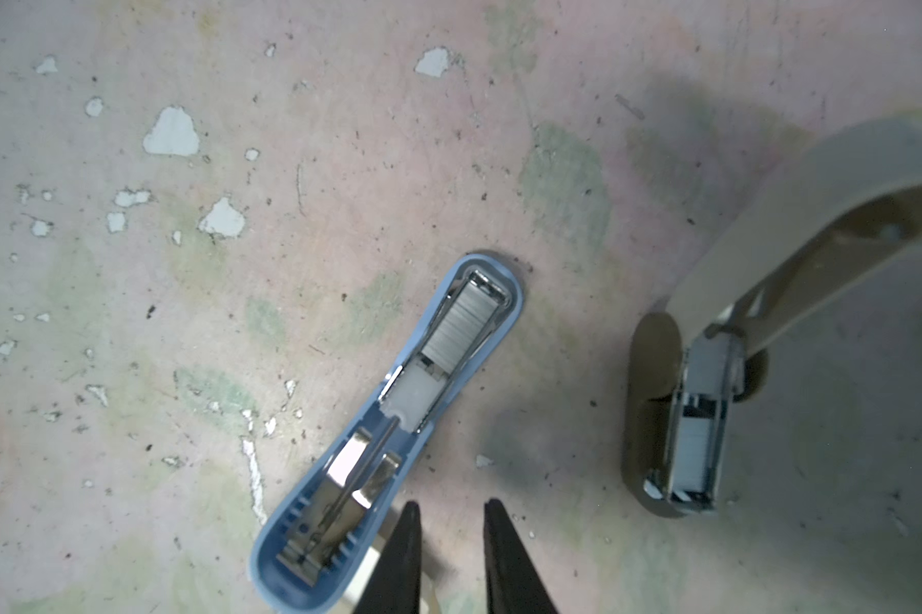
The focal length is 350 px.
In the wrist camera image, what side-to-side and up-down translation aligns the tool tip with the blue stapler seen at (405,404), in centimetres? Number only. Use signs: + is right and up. (-1.4, 0.6)
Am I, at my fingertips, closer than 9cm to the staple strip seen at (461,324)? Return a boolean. True
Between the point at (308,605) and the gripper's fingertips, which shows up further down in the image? The point at (308,605)
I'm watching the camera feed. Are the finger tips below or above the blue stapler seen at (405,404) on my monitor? Below
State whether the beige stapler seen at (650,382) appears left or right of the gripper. right
